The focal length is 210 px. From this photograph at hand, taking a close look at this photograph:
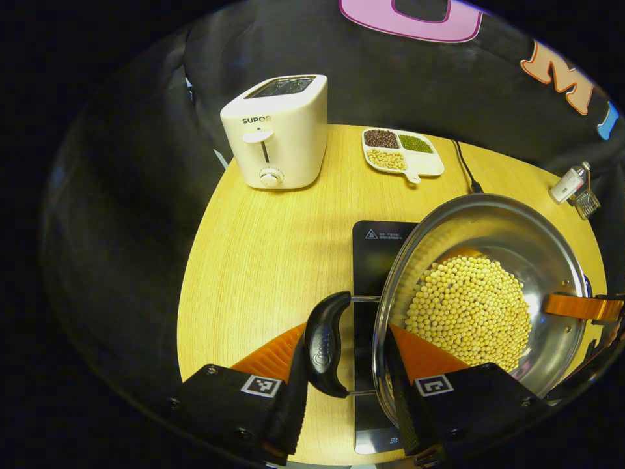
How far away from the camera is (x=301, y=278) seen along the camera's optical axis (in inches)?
9.46

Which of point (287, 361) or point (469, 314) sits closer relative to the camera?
point (287, 361)

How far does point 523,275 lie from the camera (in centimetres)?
14.6

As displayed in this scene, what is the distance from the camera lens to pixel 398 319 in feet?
0.494

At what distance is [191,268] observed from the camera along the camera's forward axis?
0.257 m

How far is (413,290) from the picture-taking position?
165mm

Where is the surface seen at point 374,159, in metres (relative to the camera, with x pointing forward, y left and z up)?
(0.331, -0.103, 0.149)

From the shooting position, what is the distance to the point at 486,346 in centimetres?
12.4

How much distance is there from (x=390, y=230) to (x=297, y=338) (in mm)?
182

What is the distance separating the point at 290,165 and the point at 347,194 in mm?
97

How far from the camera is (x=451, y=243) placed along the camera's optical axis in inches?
6.67

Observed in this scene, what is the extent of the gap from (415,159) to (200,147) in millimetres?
525

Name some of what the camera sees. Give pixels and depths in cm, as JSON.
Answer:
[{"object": "pot", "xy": [485, 293], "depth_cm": 15.0}]

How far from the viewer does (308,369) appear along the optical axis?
0.097 metres

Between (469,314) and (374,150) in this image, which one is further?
(374,150)

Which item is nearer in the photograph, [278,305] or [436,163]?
[278,305]

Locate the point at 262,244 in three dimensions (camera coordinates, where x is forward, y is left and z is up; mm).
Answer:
(269, 67, -15)

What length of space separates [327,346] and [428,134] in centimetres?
52.6
